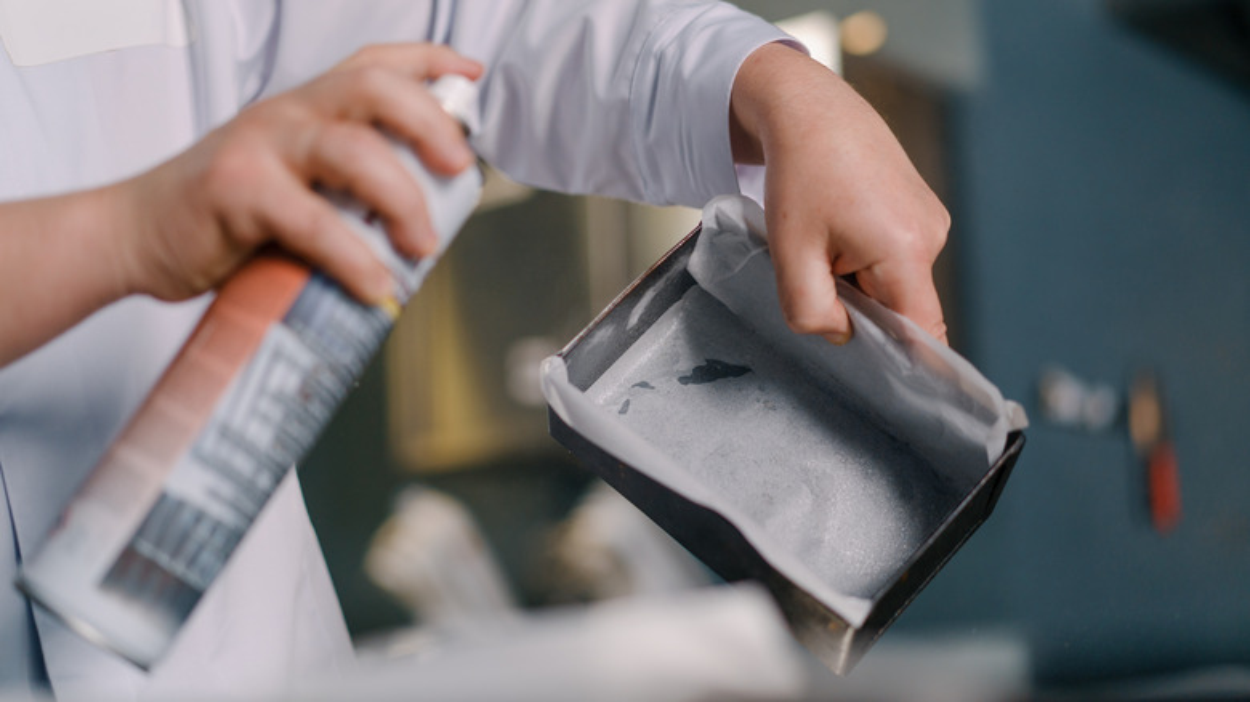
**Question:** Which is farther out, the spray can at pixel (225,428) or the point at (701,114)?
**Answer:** The point at (701,114), it's more distant.

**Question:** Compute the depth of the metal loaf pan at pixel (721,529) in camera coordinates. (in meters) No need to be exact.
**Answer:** The metal loaf pan at pixel (721,529) sits about 0.55 meters away.

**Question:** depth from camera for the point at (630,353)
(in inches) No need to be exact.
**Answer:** It's 25 inches away.

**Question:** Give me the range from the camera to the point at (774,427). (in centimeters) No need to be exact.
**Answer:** It's about 62 centimeters away.

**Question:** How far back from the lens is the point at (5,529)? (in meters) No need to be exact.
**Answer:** Maybe 0.64 meters.

